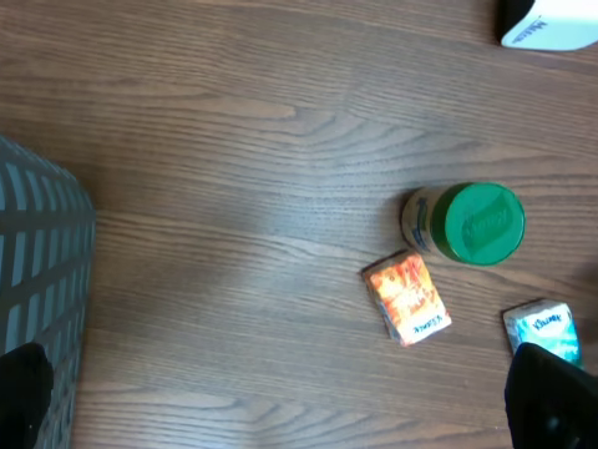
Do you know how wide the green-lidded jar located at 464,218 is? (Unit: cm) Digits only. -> 6.0
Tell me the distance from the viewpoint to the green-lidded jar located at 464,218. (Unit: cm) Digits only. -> 30.9
